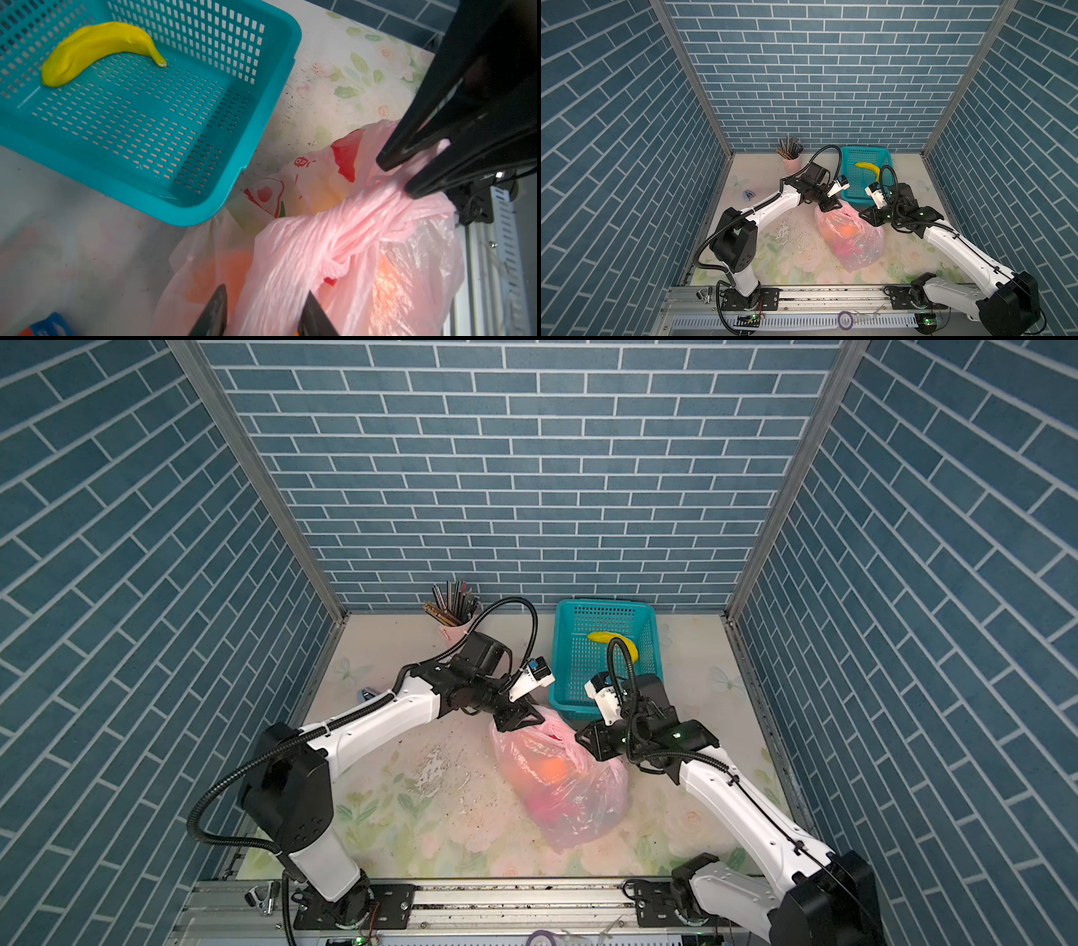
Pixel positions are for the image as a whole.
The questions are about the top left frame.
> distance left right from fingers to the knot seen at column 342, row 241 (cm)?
4.3cm right.
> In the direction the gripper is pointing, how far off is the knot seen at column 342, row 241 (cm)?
1.3cm.
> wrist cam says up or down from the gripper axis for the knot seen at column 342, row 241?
Up.
